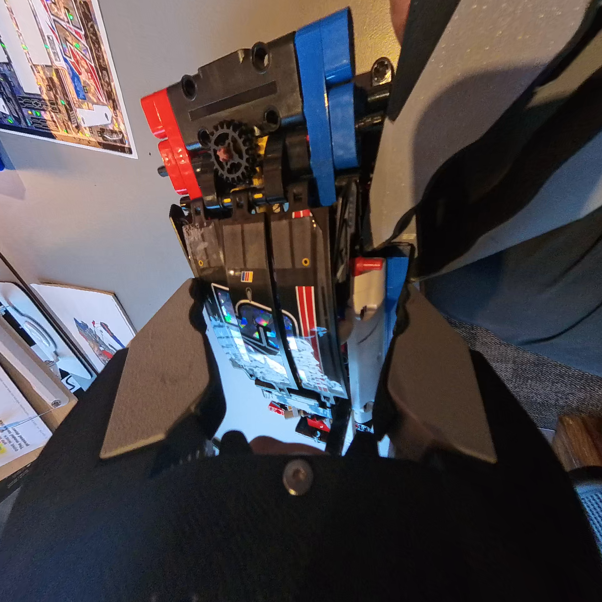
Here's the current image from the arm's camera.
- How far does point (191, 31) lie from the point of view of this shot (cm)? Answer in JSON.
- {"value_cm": 12.8}
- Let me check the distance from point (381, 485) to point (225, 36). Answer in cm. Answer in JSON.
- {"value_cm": 18.8}
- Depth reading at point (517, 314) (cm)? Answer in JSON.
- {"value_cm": 23.2}
